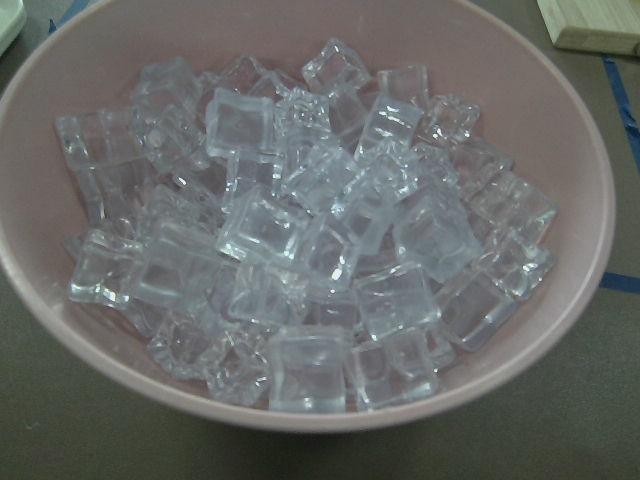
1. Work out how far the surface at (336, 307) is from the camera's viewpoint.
16.0 centimeters
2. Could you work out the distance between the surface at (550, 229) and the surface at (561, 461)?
10.3 centimeters
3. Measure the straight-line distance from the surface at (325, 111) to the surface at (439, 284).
9.1 centimeters
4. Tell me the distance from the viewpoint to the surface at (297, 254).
16.4 centimeters
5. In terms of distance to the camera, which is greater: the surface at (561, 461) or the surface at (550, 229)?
The surface at (561, 461)
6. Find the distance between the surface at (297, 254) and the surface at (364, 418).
7.1 centimeters
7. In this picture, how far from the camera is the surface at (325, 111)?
20.5 centimeters
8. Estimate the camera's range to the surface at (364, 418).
10.6 centimeters
